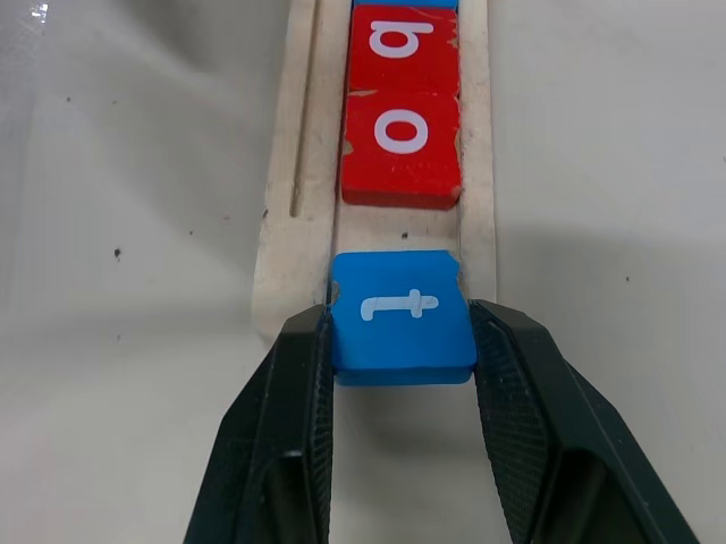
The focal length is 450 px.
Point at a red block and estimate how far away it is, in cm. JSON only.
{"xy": [404, 48], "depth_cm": 13.4}
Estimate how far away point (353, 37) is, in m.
0.135
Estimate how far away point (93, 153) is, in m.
0.141
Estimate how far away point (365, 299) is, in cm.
9.9
